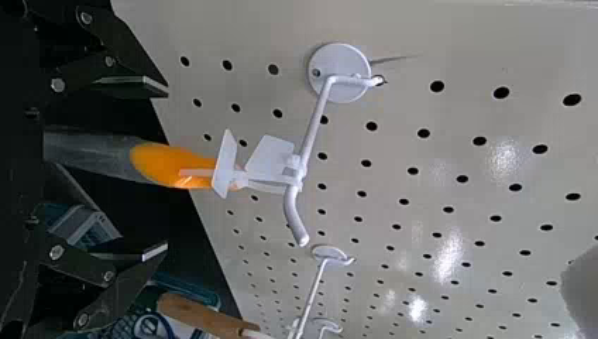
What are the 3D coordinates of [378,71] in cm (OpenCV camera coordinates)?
(4.1, -5.0, 15.6)

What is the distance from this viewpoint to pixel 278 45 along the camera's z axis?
6.40 inches

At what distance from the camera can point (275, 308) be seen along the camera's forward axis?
41.5cm

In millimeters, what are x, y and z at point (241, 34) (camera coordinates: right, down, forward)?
(-31, -72, 165)

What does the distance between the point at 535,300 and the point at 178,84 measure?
12.44 inches

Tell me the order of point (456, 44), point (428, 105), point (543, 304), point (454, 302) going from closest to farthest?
point (456, 44) → point (428, 105) → point (543, 304) → point (454, 302)

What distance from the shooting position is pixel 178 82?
0.199 metres

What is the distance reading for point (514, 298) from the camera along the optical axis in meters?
0.249

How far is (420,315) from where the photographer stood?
0.314 metres

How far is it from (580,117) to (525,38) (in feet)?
0.164

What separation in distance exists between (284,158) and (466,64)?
100 mm

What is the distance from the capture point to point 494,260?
0.738 feet

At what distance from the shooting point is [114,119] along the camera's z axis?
0.302 metres

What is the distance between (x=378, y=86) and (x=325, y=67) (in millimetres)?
30

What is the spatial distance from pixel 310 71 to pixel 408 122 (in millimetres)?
61

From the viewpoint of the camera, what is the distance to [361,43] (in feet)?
0.489

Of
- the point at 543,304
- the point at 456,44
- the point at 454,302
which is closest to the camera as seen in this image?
the point at 456,44

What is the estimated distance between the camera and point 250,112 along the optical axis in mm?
198

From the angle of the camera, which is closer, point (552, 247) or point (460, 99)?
point (460, 99)

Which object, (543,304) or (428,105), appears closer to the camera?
(428,105)

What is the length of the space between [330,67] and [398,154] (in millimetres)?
69

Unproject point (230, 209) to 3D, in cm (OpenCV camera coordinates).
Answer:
(-6.4, 3.8, 28.3)

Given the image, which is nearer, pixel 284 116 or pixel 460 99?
pixel 460 99
